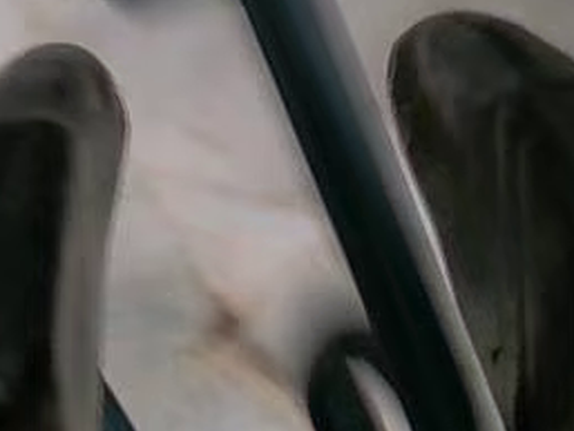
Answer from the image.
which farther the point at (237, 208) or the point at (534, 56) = The point at (237, 208).
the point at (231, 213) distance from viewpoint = 0.85 m.
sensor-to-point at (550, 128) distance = 0.07 m.
